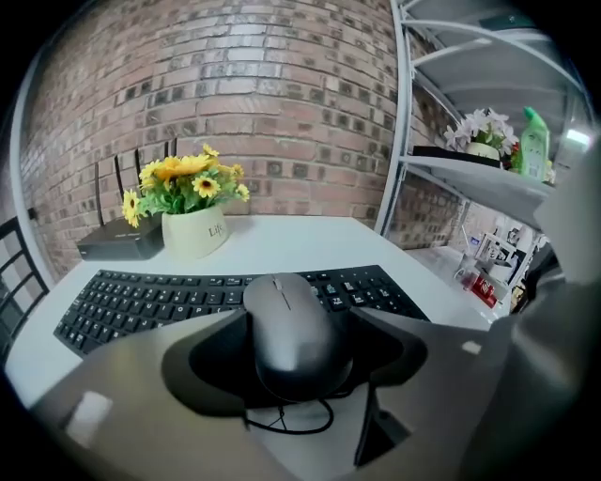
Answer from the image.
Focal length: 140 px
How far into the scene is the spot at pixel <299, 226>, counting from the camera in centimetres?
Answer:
Roughly 38.4 centimetres from the viewpoint.
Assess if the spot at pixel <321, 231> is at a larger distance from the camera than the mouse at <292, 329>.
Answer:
yes
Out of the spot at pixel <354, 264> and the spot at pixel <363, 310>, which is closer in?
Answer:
The spot at pixel <363, 310>.
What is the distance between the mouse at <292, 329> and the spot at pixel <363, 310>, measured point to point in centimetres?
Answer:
approx 4.4 centimetres
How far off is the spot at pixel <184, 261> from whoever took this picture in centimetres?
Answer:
That's 19.7 centimetres.
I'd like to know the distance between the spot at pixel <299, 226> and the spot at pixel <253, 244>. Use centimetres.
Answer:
About 15.0 centimetres, straight-line.
